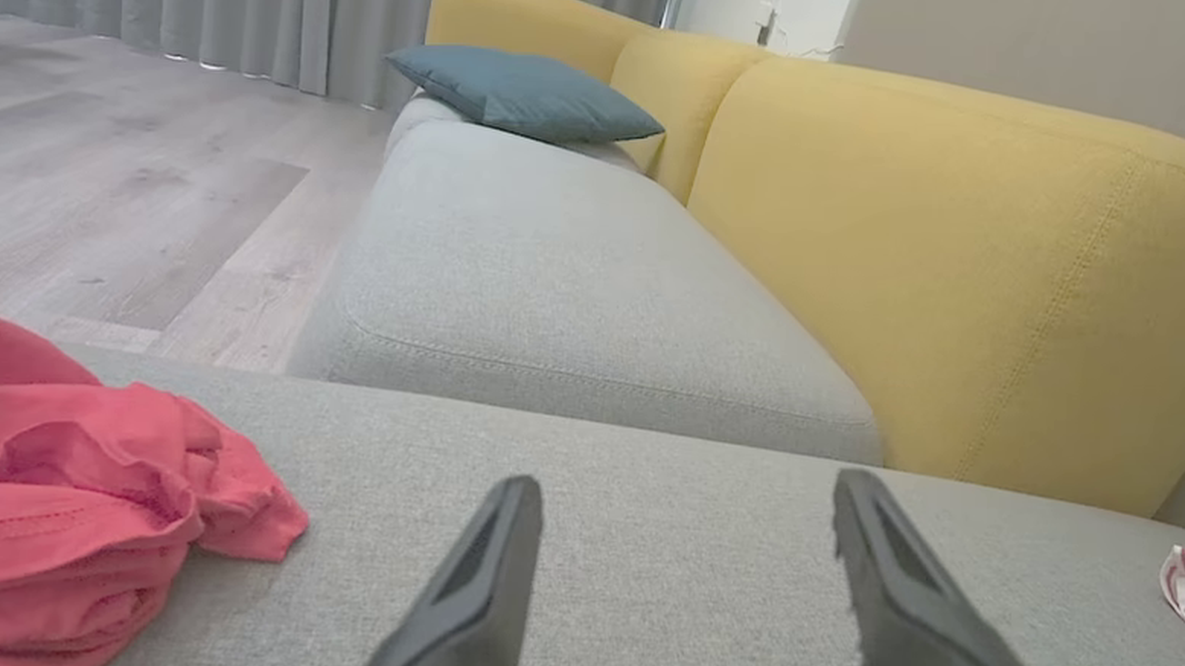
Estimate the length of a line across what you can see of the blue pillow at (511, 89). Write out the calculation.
Physical span ≈ 65.8 cm
Endpoints: (387, 56), (662, 130)
Span in pixels = √((662 - 387)² + (130 - 56)²) = 285 px
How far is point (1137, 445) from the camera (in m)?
0.757
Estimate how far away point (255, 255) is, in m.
1.470
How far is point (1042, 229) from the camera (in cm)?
68.4
